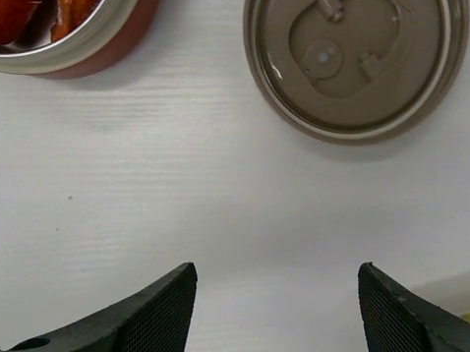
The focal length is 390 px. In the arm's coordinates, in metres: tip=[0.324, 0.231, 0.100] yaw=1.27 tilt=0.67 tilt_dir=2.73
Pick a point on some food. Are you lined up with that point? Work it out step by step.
Food: pixel (3, 7)
Going straight down, the gripper lands at: (263, 225)
Gap right in the picture ≈ -0.117 m
Gap up in the picture ≈ 0.108 m
Picture right, in the arm's axes = (cos(yaw), sin(yaw)) = (cos(1.27), sin(1.27)) = (0.296, 0.955)
Picture up, in the arm's axes = (-sin(yaw), cos(yaw)) = (-0.955, 0.296)
Move = gap right × picture right + gap up × picture up = -0.117 × (0.296, 0.955) + 0.108 × (-0.955, 0.296) = (-0.138, -0.080) m
Target = tip + move = (0.324, 0.231) + (-0.138, -0.080) = (0.186, 0.151) m
Distance to move = √((-0.138)² + (-0.080)²) = 0.160 m
Lined up (within 0.02 m)? 0.160 ≥ 0.02, so no
